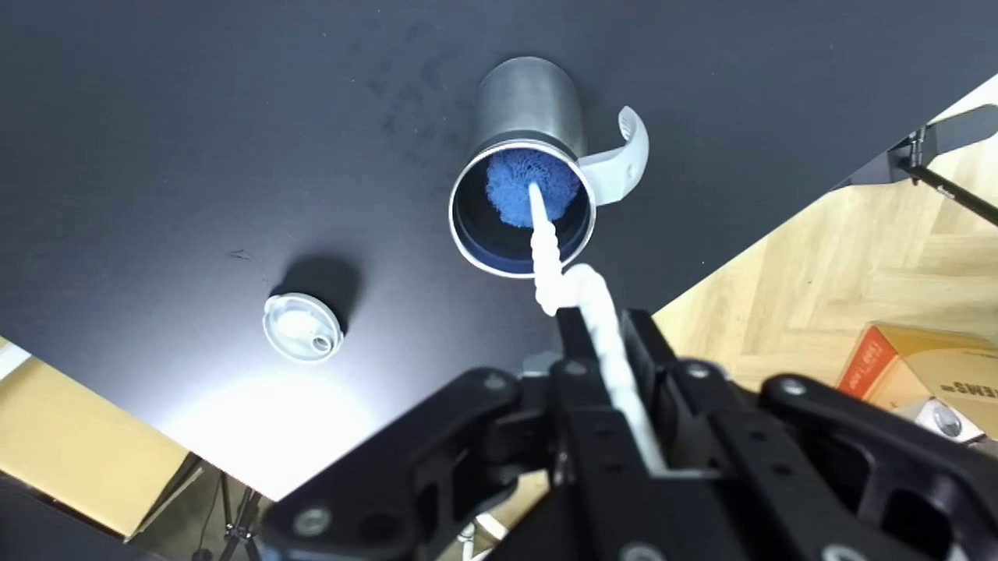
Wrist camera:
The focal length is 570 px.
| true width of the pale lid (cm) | 9.3 |
